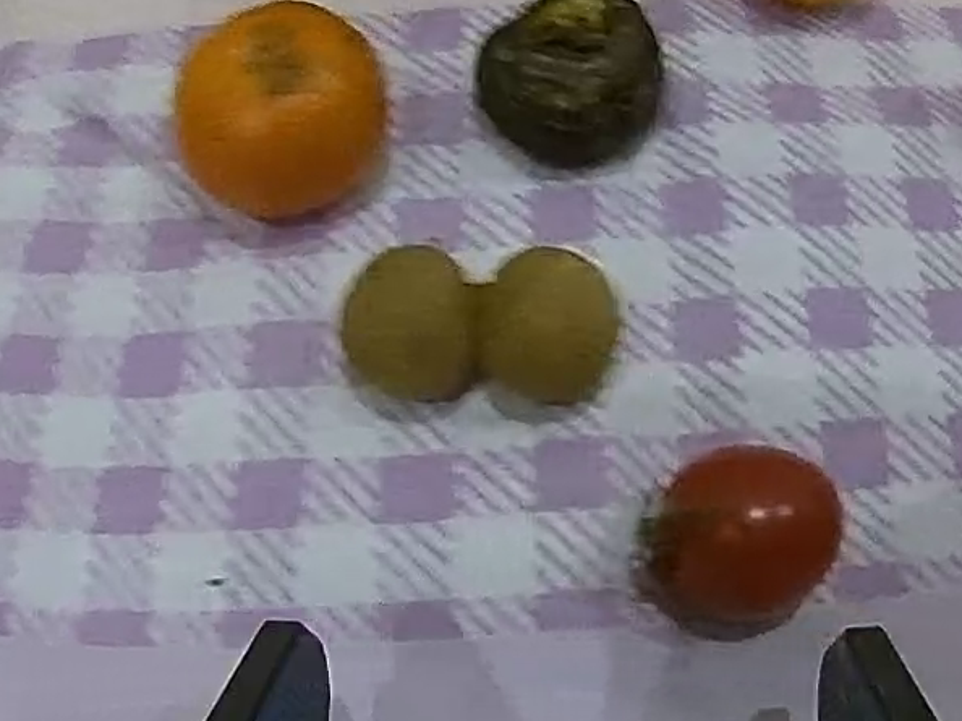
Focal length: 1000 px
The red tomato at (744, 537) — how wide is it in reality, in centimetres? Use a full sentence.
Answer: From the image, the width of the red tomato at (744, 537) is estimated at 2.9 cm.
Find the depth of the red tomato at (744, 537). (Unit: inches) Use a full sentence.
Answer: The red tomato at (744, 537) appears at a camera distance of 5.6 in.
